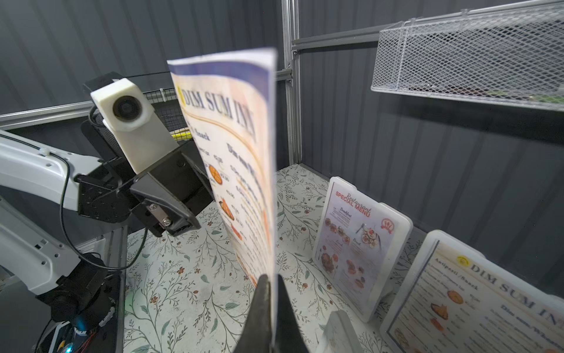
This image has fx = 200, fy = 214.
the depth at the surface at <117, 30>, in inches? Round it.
Around 20 in.
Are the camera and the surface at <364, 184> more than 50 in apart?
No.
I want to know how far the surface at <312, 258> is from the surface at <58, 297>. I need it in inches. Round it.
Around 20 in.
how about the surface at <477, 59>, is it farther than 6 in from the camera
Yes.
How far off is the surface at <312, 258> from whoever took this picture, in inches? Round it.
Around 20 in.
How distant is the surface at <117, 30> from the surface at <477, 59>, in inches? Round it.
Around 30 in.
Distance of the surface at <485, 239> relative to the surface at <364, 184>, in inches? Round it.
Around 12 in.
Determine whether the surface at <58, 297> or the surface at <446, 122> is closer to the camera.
The surface at <58, 297>.
